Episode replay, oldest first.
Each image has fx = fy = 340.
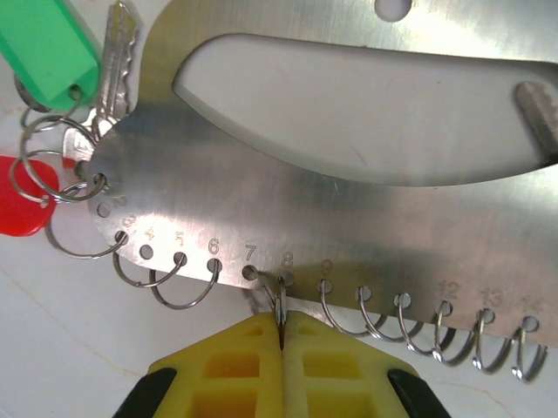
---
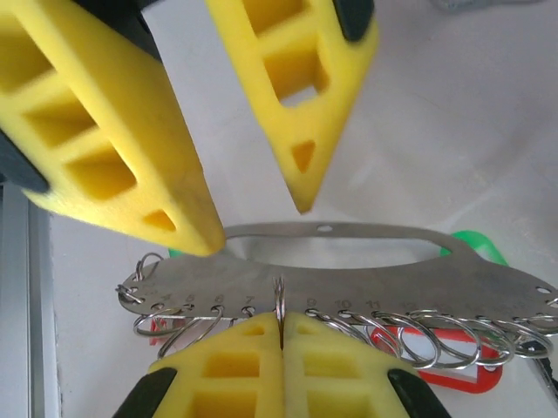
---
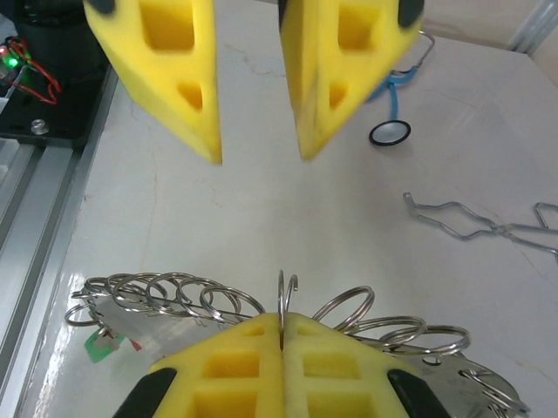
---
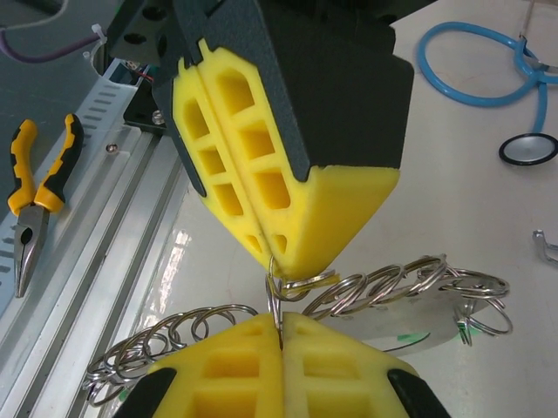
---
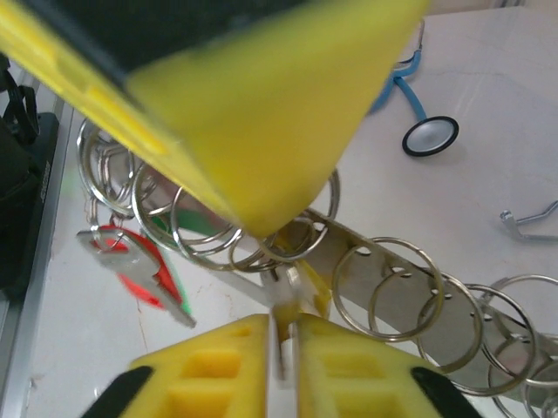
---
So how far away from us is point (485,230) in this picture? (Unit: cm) approximately 23.8 centimetres
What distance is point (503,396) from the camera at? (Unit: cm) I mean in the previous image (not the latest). approximately 22.5 centimetres
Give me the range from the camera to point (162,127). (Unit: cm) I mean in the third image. approximately 33.7 centimetres
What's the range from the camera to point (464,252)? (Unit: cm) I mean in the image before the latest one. approximately 27.7 centimetres
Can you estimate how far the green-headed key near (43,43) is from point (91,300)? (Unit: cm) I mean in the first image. approximately 7.9 centimetres
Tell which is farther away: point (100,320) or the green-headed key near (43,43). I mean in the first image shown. point (100,320)
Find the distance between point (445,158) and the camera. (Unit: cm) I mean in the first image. approximately 8.7 centimetres
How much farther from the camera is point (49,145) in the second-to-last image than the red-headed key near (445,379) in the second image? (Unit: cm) 16.7 centimetres
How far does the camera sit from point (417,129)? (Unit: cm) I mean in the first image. approximately 8.6 centimetres
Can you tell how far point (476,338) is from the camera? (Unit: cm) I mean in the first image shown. approximately 8.8 centimetres
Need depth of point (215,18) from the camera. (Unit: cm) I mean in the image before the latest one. approximately 7.2 centimetres
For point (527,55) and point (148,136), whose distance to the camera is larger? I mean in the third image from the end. point (527,55)
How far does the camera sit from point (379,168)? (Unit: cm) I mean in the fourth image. approximately 8.6 centimetres
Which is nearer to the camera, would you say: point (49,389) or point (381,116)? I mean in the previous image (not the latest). point (381,116)
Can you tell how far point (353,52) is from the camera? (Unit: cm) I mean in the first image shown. approximately 8.4 centimetres
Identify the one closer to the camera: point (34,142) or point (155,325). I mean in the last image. point (155,325)
